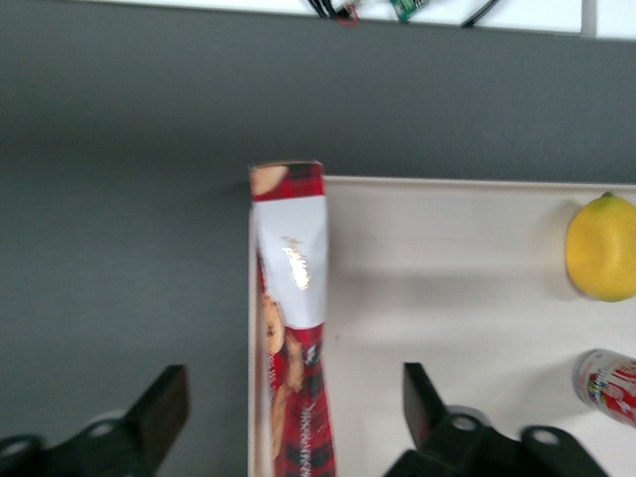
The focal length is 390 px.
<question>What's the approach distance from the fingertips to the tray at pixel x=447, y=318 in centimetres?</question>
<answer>16.0</answer>
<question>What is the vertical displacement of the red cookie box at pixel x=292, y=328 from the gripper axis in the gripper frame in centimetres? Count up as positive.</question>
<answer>0.2</answer>
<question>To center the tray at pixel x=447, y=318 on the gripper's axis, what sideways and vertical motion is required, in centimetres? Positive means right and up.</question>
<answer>[12.1, -3.9]</answer>
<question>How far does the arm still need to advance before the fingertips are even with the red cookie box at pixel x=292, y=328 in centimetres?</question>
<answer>3.8</answer>
